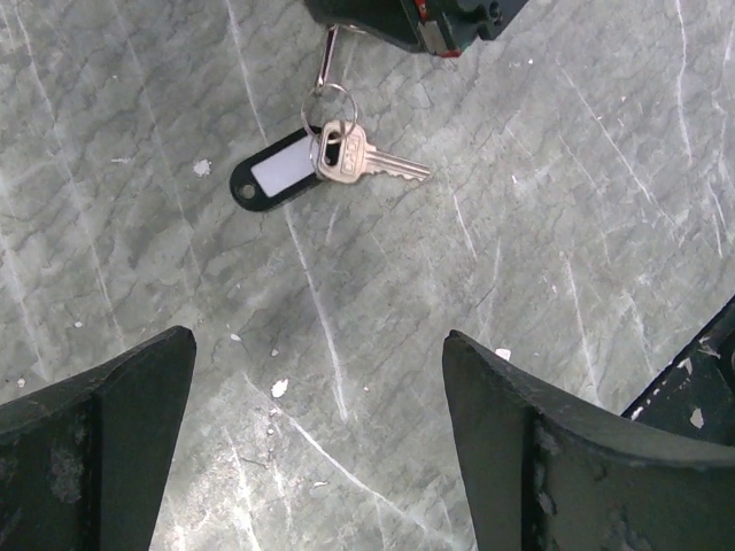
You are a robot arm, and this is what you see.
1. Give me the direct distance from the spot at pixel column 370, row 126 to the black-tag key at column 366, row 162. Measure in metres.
0.015 m
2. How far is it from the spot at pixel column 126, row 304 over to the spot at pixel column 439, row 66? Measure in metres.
0.166 m
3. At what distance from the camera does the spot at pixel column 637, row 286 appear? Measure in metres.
0.265 m
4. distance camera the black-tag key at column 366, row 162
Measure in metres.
0.212 m
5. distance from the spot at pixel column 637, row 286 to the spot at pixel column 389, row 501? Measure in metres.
0.167 m
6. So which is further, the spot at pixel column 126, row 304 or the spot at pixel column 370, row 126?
the spot at pixel column 370, row 126
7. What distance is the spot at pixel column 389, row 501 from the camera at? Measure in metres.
0.224 m
